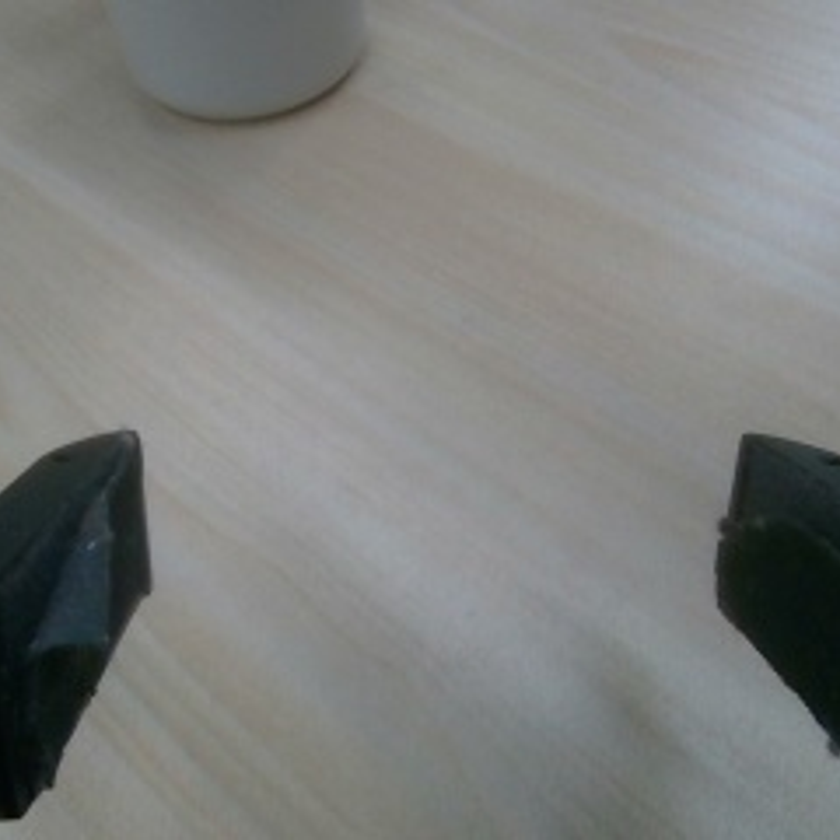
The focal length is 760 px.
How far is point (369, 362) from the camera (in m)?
0.161
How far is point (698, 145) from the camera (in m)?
0.189
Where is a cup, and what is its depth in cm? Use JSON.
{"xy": [236, 54], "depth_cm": 19.8}
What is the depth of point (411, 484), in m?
0.145
